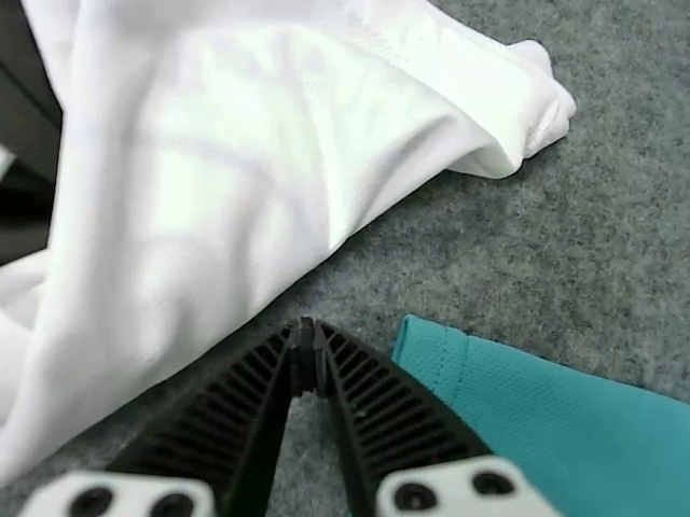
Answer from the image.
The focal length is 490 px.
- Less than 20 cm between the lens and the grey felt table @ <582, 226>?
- yep
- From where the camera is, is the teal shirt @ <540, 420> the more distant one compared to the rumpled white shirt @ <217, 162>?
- yep
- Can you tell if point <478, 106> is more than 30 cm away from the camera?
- nope
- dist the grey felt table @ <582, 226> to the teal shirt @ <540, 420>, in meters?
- 0.066 m
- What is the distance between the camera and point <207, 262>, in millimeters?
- 121 mm
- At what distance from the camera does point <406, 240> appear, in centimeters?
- 16.2 cm
